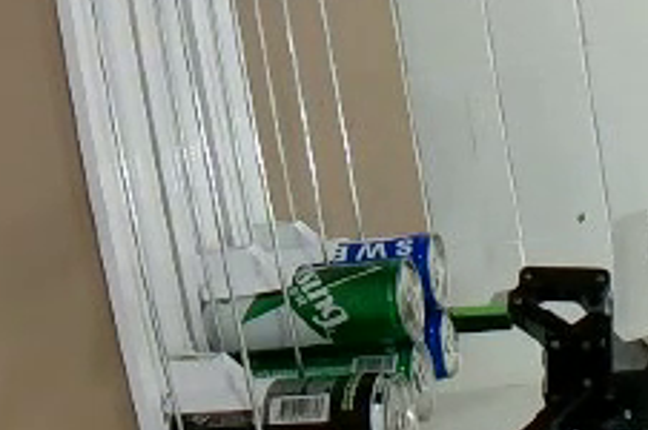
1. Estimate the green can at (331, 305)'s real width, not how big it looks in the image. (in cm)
5.0
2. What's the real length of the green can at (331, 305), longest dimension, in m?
0.140
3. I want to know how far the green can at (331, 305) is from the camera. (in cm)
61.3
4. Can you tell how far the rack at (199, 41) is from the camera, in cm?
68.5
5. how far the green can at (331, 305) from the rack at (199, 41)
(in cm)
20.9
